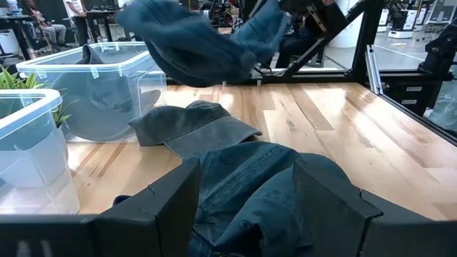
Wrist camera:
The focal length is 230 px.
The left/right gap between the gripper fingers and the grey cap at (193, 128) measures 7.5 cm left.
